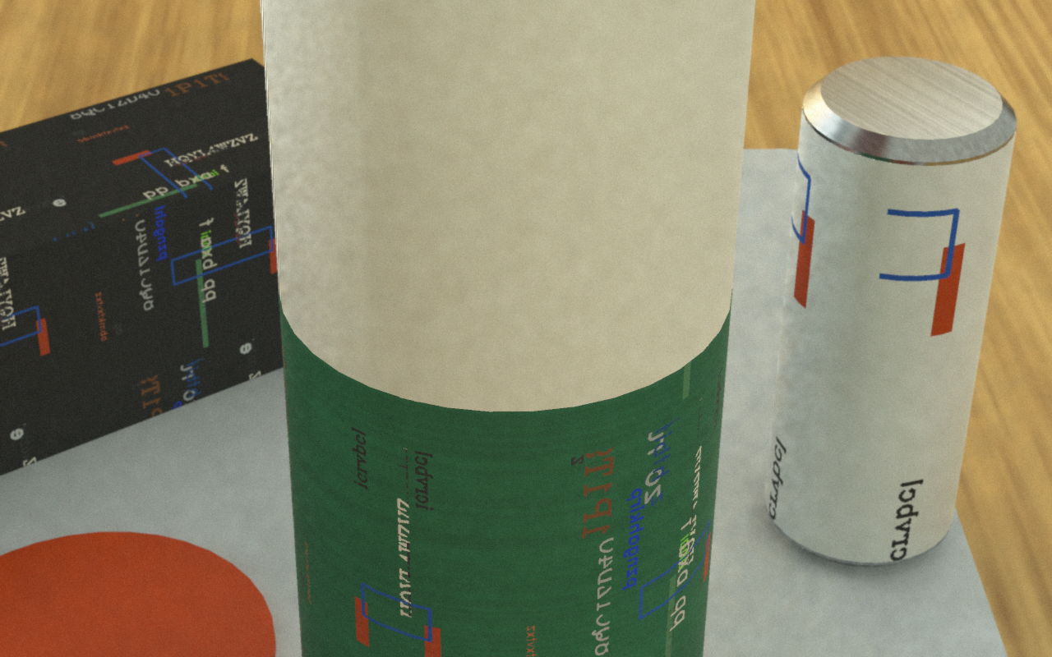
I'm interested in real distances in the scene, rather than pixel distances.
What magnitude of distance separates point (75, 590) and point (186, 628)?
3.5cm

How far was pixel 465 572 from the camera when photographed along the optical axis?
38.7cm

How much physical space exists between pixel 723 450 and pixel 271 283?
0.146m

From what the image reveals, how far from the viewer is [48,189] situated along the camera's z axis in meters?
0.595

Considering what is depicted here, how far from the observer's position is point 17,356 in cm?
58.3

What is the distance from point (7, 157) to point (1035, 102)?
40.5cm

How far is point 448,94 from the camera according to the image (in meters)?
0.332

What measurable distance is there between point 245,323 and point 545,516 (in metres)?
0.267

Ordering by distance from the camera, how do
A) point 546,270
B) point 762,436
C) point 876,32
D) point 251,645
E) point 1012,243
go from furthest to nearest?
point 876,32
point 1012,243
point 762,436
point 251,645
point 546,270

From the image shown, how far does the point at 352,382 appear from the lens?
1.228 feet

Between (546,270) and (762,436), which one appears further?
(762,436)

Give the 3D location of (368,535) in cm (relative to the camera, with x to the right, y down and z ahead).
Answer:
(-3.0, 3.9, 39.2)

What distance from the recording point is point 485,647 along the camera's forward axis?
397mm

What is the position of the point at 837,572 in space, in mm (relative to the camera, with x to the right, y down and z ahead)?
(86, 67, 569)

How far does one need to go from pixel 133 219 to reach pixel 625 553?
0.244 m

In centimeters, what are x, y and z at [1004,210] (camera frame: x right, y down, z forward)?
(17.1, -4.2, 73.7)

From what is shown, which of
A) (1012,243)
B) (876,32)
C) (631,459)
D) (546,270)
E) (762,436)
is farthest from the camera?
(876,32)

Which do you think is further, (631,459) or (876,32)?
(876,32)

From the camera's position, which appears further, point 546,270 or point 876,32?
point 876,32

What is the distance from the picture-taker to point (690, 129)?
0.349 m

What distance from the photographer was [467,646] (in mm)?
398

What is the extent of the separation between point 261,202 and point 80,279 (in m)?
0.060

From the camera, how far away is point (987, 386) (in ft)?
2.120
